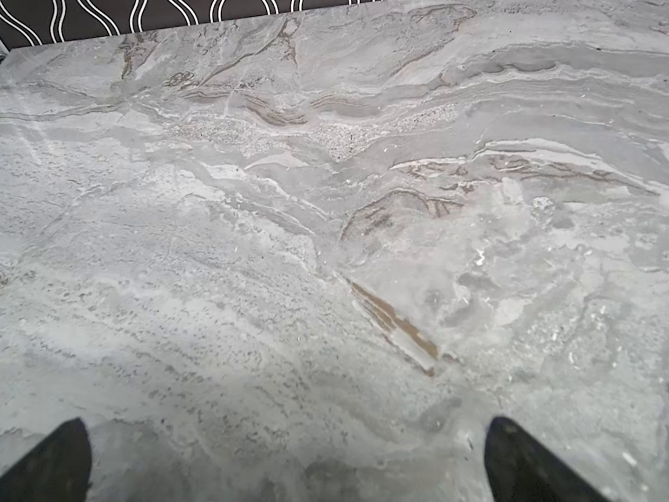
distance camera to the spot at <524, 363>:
0.17 m
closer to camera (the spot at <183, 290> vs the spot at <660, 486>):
the spot at <660, 486>
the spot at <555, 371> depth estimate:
0.17 m
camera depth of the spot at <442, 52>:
0.31 m
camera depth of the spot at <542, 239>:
0.21 m
